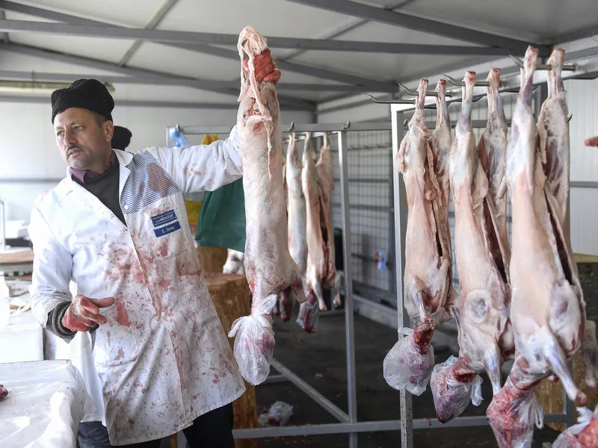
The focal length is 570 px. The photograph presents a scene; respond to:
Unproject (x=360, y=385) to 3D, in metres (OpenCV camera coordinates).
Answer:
(0.62, 1.62, 5.74)

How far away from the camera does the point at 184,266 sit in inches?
103

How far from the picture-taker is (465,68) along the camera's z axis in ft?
22.0

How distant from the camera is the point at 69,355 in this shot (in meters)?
3.49

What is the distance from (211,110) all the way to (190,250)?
8.29 metres

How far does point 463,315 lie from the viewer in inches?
76.2

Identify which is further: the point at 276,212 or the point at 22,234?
the point at 22,234

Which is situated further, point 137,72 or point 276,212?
point 137,72

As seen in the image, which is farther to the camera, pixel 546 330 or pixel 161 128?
pixel 161 128

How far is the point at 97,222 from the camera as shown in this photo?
2.50 m

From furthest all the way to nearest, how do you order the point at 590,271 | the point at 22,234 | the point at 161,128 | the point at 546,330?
the point at 161,128
the point at 22,234
the point at 590,271
the point at 546,330

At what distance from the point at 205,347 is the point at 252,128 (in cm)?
104

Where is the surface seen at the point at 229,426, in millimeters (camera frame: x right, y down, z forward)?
(-329, 954, 2691)

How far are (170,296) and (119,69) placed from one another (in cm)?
748

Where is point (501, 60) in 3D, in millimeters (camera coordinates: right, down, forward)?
(2198, -1783, 6223)

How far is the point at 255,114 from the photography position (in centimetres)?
225

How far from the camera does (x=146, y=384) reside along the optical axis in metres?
2.51

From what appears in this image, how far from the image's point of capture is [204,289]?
8.83 feet

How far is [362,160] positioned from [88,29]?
4.86 m

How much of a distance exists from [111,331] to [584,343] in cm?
186

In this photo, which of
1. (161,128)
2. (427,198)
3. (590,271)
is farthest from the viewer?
(161,128)

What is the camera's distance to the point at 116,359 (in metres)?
2.50

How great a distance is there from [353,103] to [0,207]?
5.89 metres
